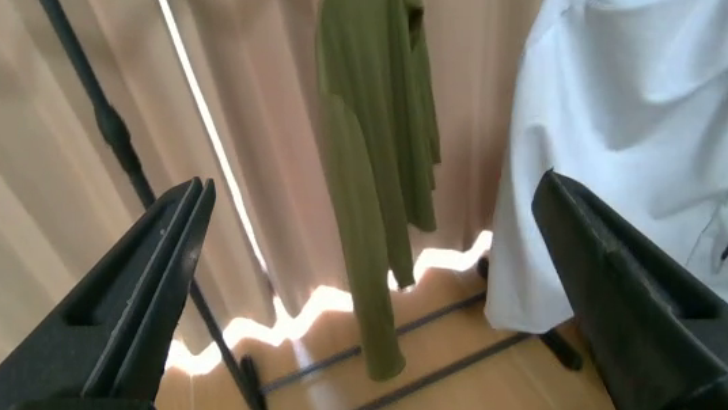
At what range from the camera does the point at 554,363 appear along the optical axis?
1.08 metres

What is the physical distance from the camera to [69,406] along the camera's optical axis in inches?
3.20

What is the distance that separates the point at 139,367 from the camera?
0.337 feet

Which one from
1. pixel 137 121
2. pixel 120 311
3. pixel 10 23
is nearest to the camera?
pixel 120 311

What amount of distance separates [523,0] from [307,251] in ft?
2.56

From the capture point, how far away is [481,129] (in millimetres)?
1113

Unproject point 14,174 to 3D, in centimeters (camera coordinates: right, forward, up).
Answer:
(-65.3, 78.5, 5.7)

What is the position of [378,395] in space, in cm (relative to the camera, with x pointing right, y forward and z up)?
(3.4, 107.9, -46.5)

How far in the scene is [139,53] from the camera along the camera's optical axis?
770mm

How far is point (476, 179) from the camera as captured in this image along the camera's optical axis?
1.21 m

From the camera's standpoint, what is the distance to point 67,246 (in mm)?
906

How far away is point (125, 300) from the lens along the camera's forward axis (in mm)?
106

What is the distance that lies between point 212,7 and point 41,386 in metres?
0.80

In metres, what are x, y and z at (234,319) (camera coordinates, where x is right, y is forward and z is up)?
(-0.375, 1.256, -0.330)

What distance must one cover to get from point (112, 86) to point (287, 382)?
2.636 ft

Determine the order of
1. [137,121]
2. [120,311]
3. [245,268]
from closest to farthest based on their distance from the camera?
[120,311]
[137,121]
[245,268]

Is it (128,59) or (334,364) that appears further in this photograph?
(334,364)

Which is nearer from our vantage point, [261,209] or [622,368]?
[622,368]

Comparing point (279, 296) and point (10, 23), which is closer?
point (10, 23)

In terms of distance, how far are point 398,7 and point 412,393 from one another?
0.84 meters

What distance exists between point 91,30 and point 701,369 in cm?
90.2

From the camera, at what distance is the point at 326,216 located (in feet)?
3.67

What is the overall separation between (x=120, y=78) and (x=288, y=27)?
1.078 feet
